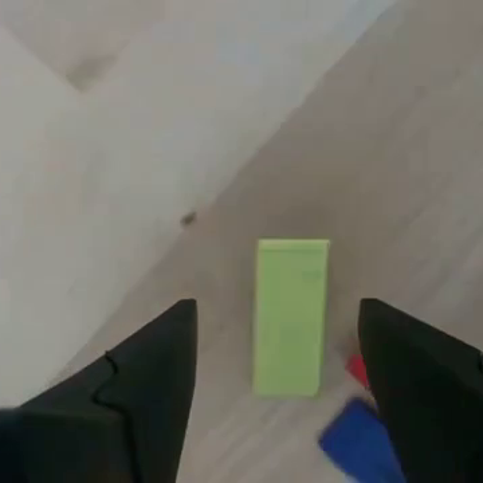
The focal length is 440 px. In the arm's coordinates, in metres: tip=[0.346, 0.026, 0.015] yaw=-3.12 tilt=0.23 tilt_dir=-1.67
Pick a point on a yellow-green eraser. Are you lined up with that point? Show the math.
Yellow-green eraser: at (293, 318)
Where the gripper would land: (273, 301)
Error right in the image: about 0.007 m
Error up in the image: about -0.005 m
Image right, in the arm's axes = (cos(yaw), sin(yaw)) = (cos(-3.12), sin(-3.12)) = (-1.000, -0.022)
Image up, in the arm's axes = (-sin(yaw), cos(yaw)) = (0.022, -1.000)
Move = error right * image right + error up * image up = 0.007 * (-1.000, -0.022) + (-0.005) * (0.022, -1.000) = (-0.007, 0.005) m
New position = tip + move = (0.346, 0.026) + (-0.007, 0.005) = (0.339, 0.031) m
Distance to move = sqrt((-0.007)^2 + 0.005^2) = 0.009 m
Lined up (within 0.02 m)? 0.009 < 0.02, so yes
